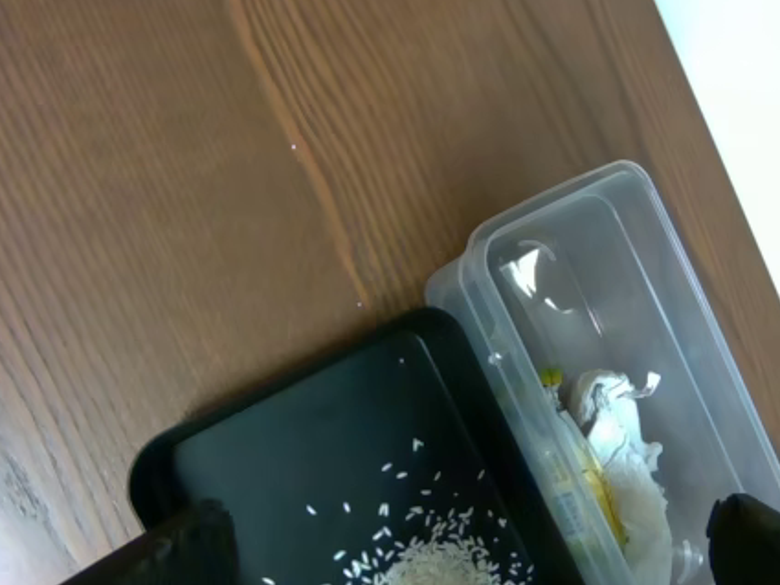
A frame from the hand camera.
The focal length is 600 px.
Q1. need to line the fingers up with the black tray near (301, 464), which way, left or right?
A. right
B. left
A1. B

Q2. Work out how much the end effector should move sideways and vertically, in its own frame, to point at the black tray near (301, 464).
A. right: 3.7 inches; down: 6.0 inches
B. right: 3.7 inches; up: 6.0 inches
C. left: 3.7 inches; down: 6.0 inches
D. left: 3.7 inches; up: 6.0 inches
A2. C

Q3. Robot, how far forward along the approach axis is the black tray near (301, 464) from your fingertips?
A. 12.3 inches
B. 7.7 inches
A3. B

